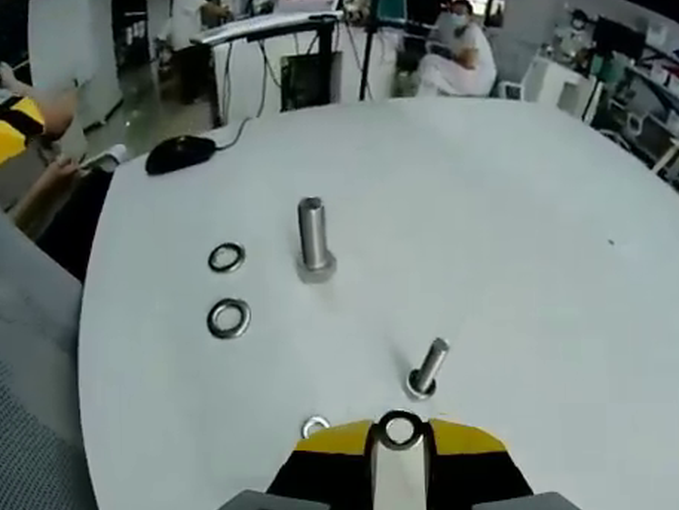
Q: Camera-wise, the thicker stud at pixel (314, 240) or the slim threaded stud at pixel (428, 368), which is closer? Tell me briefly.
A: The slim threaded stud, by the look of it.
Q: Can you tell me which is farther away, the white table at pixel (563, 271) or the black mouse at pixel (182, 155)? Tell me briefly.
A: The black mouse, by depth.
Q: Give me the direct distance from point (464, 137) to the slim threaded stud at pixel (428, 368). Tell me briefly.
A: 0.428 m or so.
Q: Who's closer to the camera, point (511, 420) or point (231, 348)? Answer in a sentence.
A: Point (511, 420) is nearer the lens.
